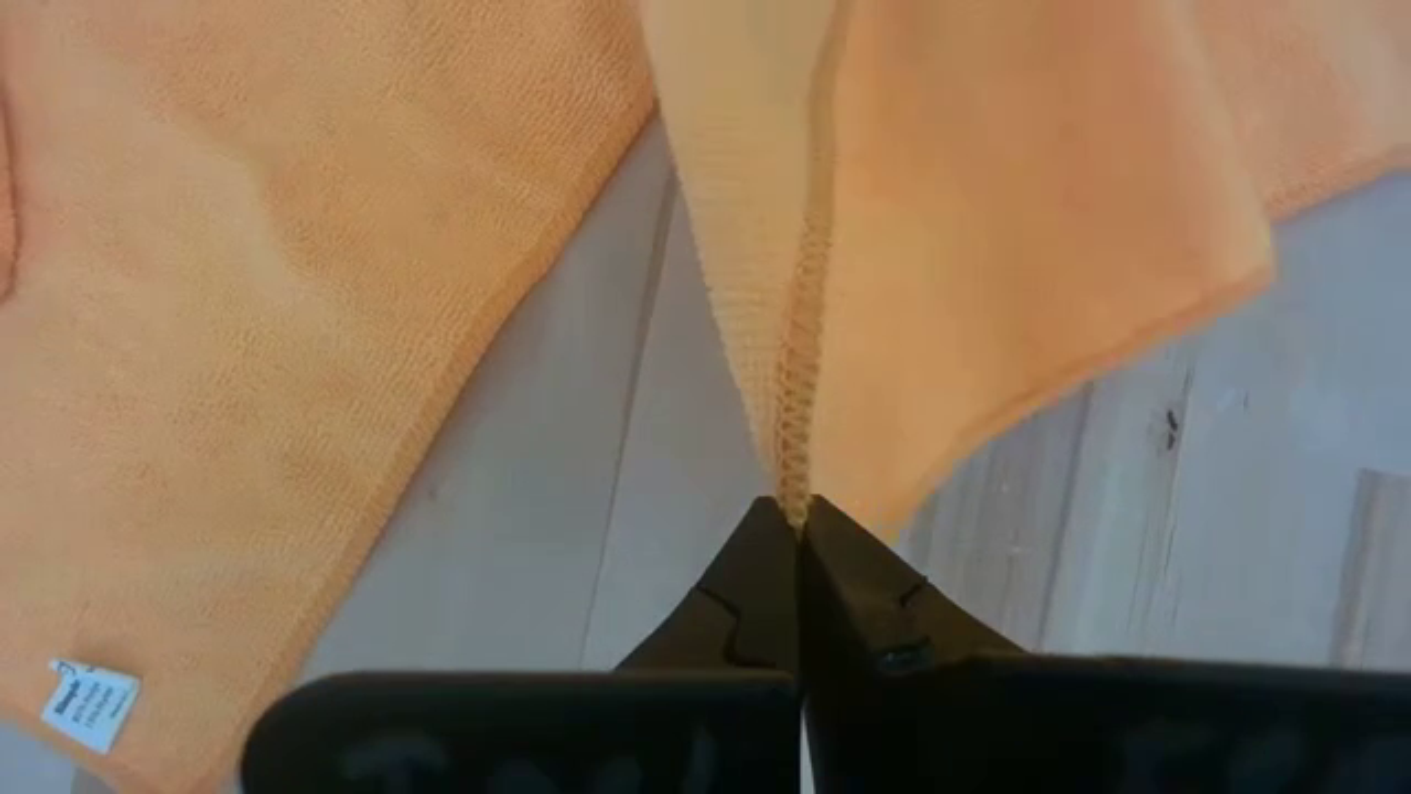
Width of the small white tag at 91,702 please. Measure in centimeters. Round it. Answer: 2 cm.
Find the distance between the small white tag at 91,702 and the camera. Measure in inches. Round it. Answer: 8 in.
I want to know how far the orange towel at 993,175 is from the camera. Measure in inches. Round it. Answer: 7 in.
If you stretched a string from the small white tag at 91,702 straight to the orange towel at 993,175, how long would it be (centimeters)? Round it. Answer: 28 cm.
